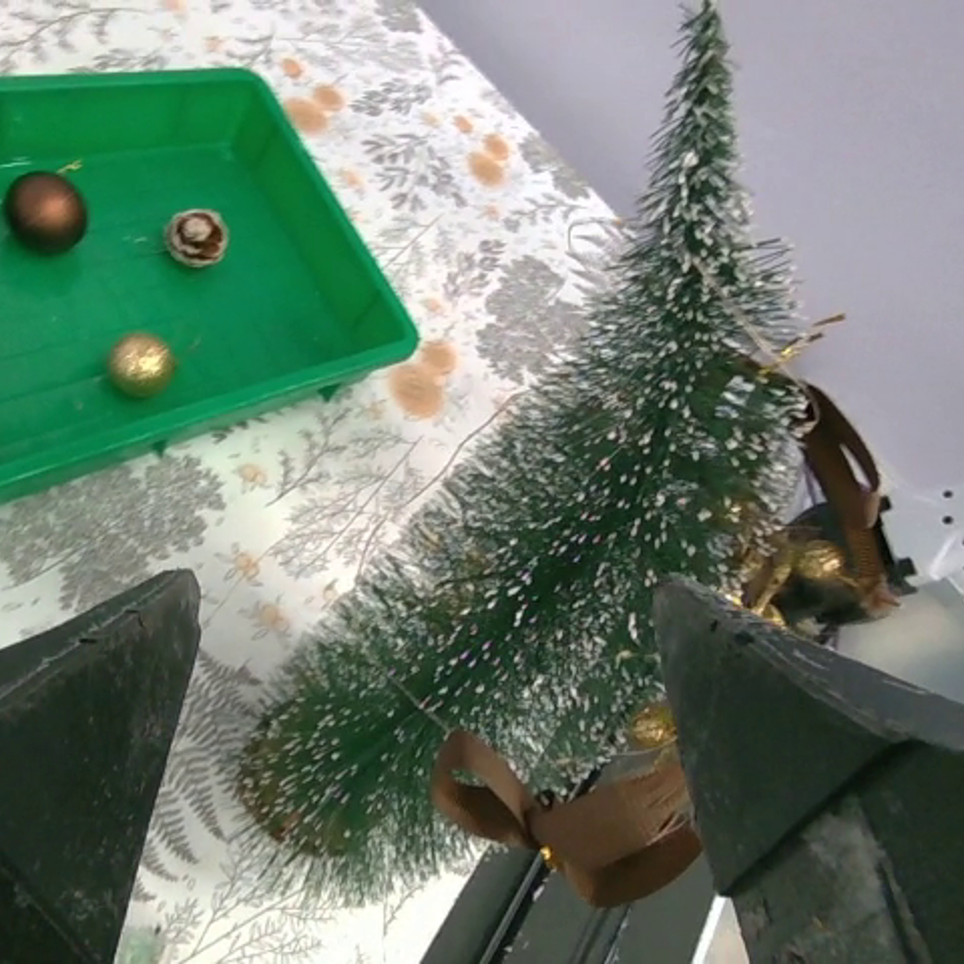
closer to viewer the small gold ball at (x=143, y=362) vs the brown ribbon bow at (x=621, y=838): the brown ribbon bow
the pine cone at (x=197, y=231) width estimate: 39 mm
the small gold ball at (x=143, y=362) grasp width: 37 mm
